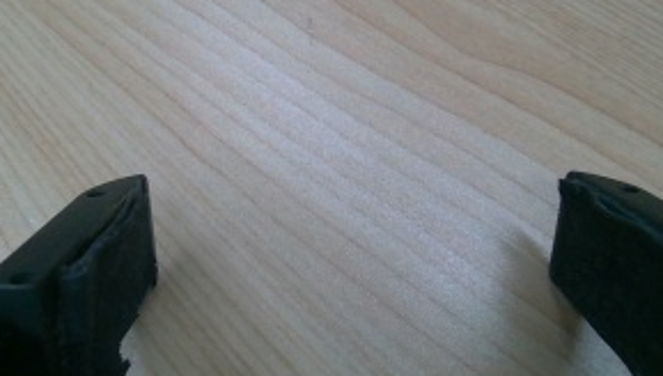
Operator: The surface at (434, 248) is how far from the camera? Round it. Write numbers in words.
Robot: eleven centimetres
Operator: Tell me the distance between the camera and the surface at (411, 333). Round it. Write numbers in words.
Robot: ten centimetres
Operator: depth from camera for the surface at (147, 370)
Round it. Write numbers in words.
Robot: nine centimetres
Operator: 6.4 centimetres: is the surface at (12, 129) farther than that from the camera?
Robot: yes
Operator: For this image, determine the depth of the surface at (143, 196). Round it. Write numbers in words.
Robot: eight centimetres
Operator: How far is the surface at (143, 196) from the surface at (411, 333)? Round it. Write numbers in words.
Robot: six centimetres
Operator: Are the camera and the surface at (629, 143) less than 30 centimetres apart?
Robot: yes
